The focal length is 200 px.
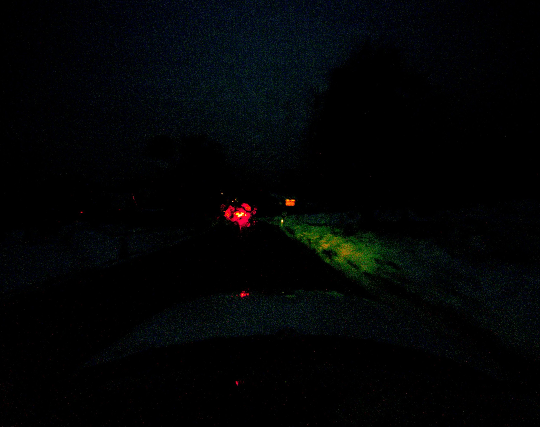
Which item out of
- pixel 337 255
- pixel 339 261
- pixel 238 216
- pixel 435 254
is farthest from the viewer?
pixel 238 216

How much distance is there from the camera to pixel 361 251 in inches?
235

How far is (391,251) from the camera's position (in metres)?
5.33

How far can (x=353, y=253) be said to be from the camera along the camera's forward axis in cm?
605

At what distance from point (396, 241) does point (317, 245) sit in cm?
321

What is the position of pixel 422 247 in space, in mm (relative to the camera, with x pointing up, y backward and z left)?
(-831, -4891, -3607)

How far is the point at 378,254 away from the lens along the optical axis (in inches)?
208

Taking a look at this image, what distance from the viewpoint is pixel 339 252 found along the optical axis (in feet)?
21.6

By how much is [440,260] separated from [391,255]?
111cm

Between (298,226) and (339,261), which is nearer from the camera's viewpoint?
(339,261)

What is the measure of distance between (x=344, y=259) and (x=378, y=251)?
93cm

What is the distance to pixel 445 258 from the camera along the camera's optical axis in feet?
13.2

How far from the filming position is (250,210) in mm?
53932

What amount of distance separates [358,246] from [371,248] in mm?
689

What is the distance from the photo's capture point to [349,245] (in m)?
6.96

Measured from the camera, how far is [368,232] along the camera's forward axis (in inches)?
321

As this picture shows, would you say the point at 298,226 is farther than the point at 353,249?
Yes

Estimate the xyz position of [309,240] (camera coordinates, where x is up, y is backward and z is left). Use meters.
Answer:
(-1.34, -9.66, -1.73)

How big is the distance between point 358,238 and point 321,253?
5.46ft

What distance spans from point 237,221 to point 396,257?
1611 inches

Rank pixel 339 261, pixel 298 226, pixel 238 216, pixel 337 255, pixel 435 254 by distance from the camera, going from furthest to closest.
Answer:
pixel 238 216 → pixel 298 226 → pixel 337 255 → pixel 339 261 → pixel 435 254

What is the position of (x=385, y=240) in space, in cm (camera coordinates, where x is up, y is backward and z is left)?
(-88, -629, -348)

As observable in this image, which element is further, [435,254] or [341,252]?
[341,252]
